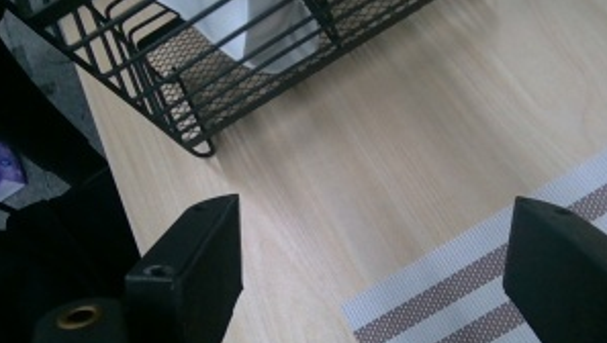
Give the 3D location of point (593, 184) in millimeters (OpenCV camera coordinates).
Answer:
(137, 6, 201)

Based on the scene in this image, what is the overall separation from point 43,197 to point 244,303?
113.1cm

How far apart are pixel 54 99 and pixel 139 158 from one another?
3.727 feet

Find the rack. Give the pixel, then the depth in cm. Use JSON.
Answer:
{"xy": [248, 31], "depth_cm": 20.8}

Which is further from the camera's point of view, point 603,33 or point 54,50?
point 54,50

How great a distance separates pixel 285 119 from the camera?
0.859ft

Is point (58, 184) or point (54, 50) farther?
point (54, 50)

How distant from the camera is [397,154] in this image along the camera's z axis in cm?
23.5

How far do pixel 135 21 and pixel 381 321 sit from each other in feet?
0.838

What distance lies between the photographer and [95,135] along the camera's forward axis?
1164mm

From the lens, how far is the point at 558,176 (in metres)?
0.207

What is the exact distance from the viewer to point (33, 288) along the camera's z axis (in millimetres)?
298

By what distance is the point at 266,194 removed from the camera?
0.247 meters

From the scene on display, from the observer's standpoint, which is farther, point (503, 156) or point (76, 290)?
point (76, 290)

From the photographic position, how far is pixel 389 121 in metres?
0.243

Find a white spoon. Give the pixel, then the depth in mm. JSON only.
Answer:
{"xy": [270, 9], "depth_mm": 202}

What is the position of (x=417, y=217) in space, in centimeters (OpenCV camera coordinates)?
(5.8, 2.3, 21.9)

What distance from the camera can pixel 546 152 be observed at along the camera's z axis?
8.38 inches

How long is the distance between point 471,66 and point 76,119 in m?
1.180
